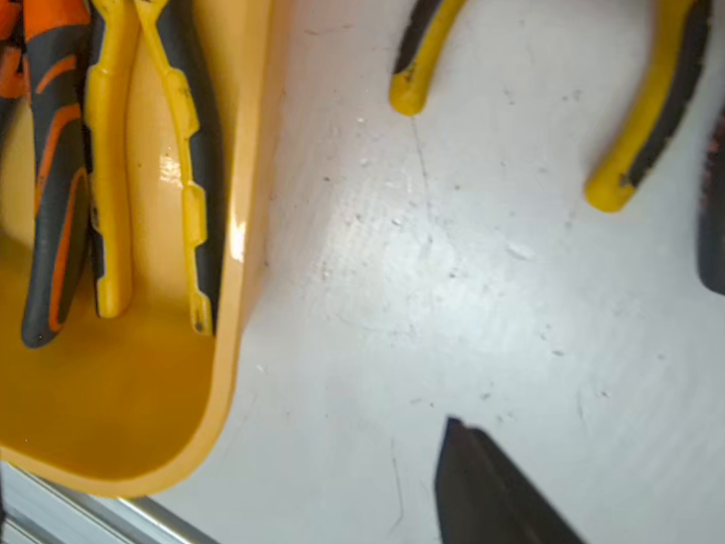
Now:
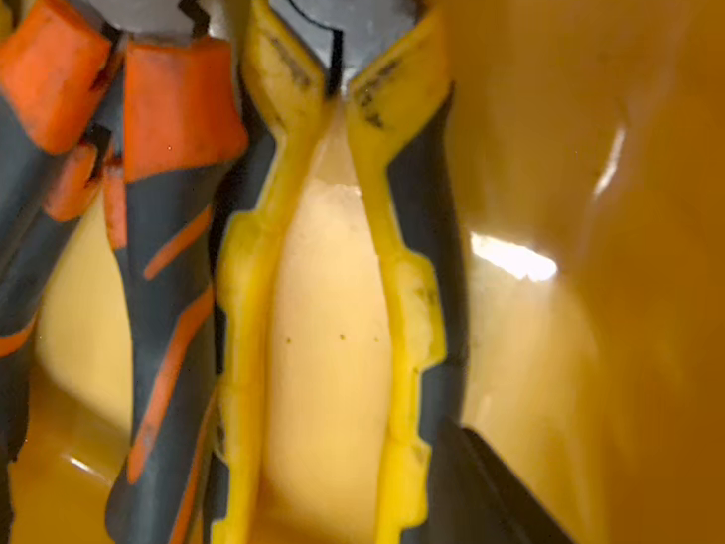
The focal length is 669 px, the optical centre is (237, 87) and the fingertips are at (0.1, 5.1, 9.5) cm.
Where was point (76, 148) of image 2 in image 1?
[7, 45]
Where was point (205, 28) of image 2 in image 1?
out of view
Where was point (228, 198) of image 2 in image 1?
[83, 57]
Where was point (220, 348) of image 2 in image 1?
[88, 153]
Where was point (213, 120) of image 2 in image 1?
[67, 3]
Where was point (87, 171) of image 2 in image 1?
[15, 65]
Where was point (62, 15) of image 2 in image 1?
out of view
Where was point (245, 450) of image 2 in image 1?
[114, 230]
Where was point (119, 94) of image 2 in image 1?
[22, 0]
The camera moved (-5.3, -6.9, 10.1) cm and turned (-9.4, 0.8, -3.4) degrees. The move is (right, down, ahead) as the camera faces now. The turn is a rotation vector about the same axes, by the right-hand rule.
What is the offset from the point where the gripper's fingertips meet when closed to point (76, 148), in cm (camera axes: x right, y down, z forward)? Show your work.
In image 1: (7, 45)
Lens distortion: small
Corrected for the turn = (7, 45) rotated by (9.4, -0.8, 3.4) degrees = (-3, -82)
Parallax in y = -82 - 148 = -230 px
Pixels from centre = -82 - 87 = -169 px
Depth = (focal length * move down - pixels from centre * move ahead) / parallax = (669 * (-6.9) - (-169) * 10.1) / (-230) = (-4616.1 - (-1706.9)) / (-230) = -2909.2 / (-230) = 12.6 cm
Right of the camera = (x - centre x) * depth / focal length = (76 - 237) * 12.6 / 669 = -3.0 cm
Down from the camera = (y - centre y) * depth / focal length = (148 - 87) * 12.6 / 669 = 1.1 cm
Offset = (right, down, depth) - fingertips = (-3.0, 1.1, 12.6) - (0.1, 5.1, 9.5) = (-3.1, -4.0, 3.1) cm
Would closing now pinch that exact spot? no
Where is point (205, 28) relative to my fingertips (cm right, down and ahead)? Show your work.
In image 1: out of view, so can't triangulate
Estimated depth: about 11.3 cm
Right of the camera = (x - centre x) * depth / focal length = (205 - 237) * 11.3 / 669 = -0.5 cm
Down from the camera = (y - centre y) * depth / focal length = (28 - 87) * 11.3 / 669 = -1.0 cm
Offset = (right, down, depth) - fingertips = (-0.5, -1.0, 11.3) - (0.1, 5.1, 9.5) = (-0.6, -6.1, 1.8) cm
Would closing now pinch that exact spot? no
